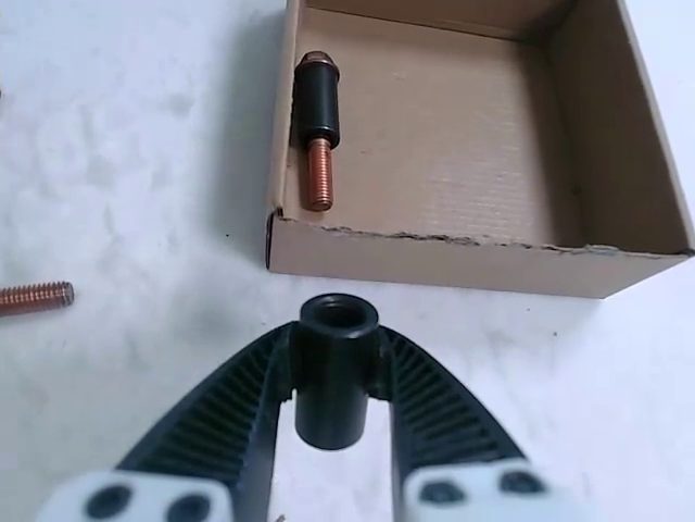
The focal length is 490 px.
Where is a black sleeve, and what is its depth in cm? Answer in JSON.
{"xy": [338, 375], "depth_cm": 12.1}
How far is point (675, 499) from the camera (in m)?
0.189
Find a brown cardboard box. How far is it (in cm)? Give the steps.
Position in the image: (436, 261)
Edge pixels: (273, 149), (669, 149)
Size in pixels = 669 - 273 = 396 px
Real size: about 15.1 cm
Distance = focal length * real size / size in pixels = 490 * 15.1 / 396 = 18.7 cm
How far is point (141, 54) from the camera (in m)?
0.226
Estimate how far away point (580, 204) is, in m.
0.233
